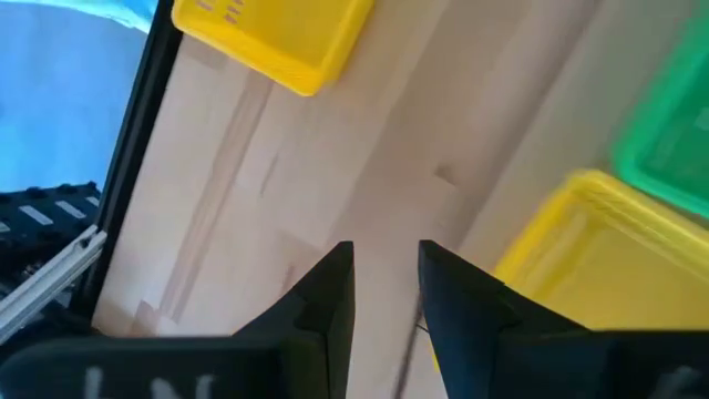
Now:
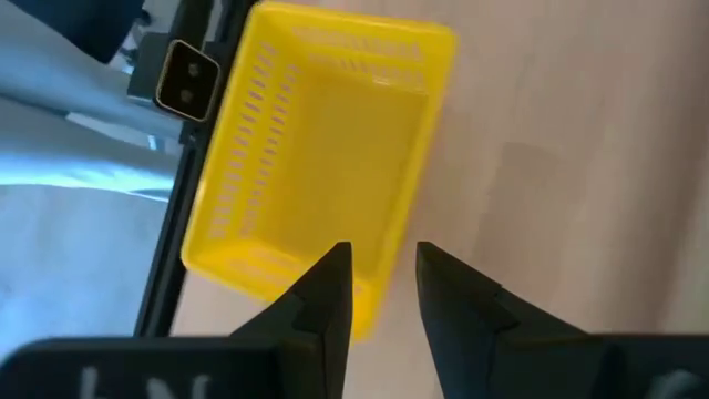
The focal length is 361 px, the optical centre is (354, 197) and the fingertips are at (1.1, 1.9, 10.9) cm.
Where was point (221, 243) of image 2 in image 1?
[207, 15]
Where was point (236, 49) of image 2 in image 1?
out of view
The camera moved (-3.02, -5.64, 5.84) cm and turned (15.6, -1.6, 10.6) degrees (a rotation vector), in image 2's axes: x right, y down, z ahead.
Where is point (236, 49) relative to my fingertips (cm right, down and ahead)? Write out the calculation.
Match in image 1: out of view, so can't triangulate
Depth ≈ 25.1 cm
Right of the camera = (x − centre x) × depth ÷ focal length = (236 − 354) × 25.1 ÷ 361 = -8.2 cm
Down from the camera = (y − centre y) × depth ÷ focal length = (49 − 197) × 25.1 ÷ 361 = -10.3 cm
From the fingertips = (right, down, depth) − fingertips = (-8.2, -10.3, 25.1) − (1.1, 1.9, 10.9) = (-9.3, -12.2, 14.2) cm
Is that point where the fingertips would close? no
